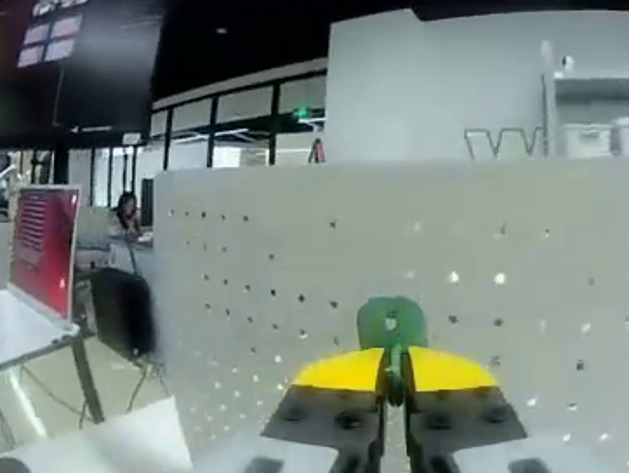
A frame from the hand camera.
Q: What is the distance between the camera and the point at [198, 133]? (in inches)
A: It's about 193.0 inches away.
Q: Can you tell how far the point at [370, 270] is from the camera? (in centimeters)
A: Maybe 22.1 centimeters.
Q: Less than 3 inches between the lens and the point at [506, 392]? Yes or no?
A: no
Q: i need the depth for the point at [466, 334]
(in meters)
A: The depth is 0.192 meters.
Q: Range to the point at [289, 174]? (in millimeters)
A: Maybe 249 millimeters.
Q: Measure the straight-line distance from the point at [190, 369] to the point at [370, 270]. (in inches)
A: The distance is about 9.2 inches.
